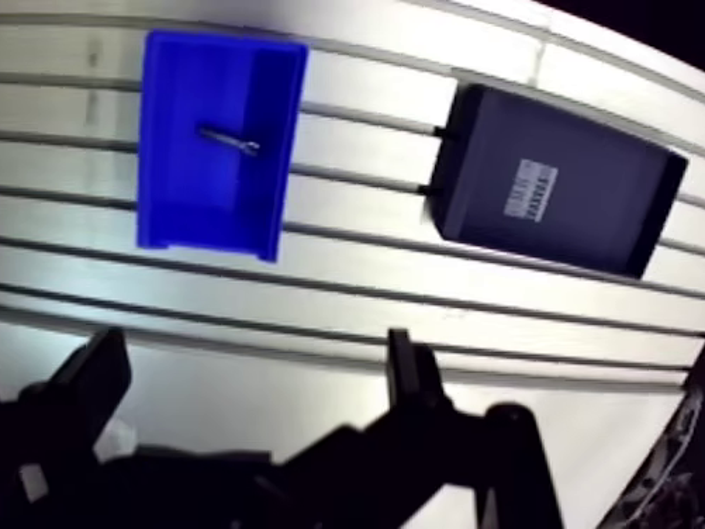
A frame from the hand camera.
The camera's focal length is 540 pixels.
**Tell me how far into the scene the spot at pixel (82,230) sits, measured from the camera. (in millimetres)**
424 millimetres

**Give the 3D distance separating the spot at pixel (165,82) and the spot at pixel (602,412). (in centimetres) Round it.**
56 centimetres

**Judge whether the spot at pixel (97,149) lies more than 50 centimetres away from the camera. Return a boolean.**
false

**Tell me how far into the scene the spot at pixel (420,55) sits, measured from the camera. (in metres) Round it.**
0.38 metres

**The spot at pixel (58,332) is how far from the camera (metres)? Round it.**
0.45 metres

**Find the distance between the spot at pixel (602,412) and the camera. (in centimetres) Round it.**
56 centimetres

